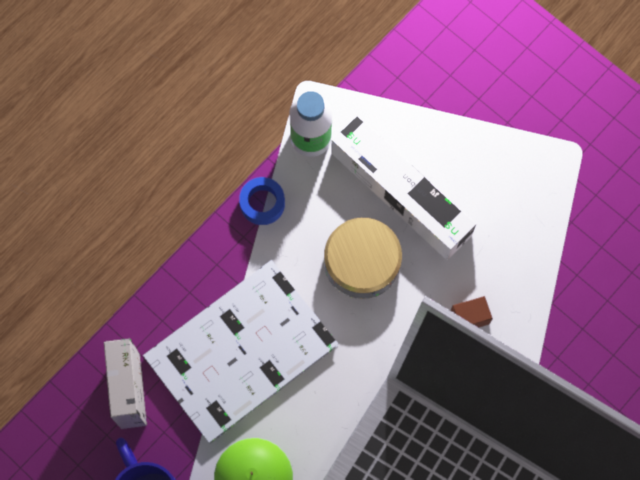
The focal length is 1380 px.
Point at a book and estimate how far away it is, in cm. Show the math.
Position in the image: (240, 351)
Opposite edges: (176, 399), (305, 302)
Size in the image = sqrt((305 - 176)^2 + (399 - 302)^2) = 161 px
Physical size: about 17.5 cm
Distance = focal length * physical size / size in the image = 1380 * 17.5 / 161 = 150.0 cm
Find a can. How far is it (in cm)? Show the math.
Position in the image: (362, 258)
Opposite edges: (363, 218), (363, 298)
Size in the image = 298 - 218 = 80 px
Physical size: about 8.8 cm
Distance = focal length * physical size / size in the image = 1380 * 8.8 / 80 = 151.8 cm
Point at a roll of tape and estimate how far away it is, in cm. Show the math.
Position in the image: (260, 186)
Opposite edges: (262, 177), (262, 224)
Size in the image = 224 - 177 = 47 px
Physical size: about 5.4 cm
Distance = focal length * physical size / size in the image = 1380 * 5.4 / 47 = 158.6 cm
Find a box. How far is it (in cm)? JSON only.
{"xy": [125, 384], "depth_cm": 140.9}
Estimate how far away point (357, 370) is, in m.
1.496
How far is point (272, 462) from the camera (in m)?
1.398
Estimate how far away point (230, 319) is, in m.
1.499
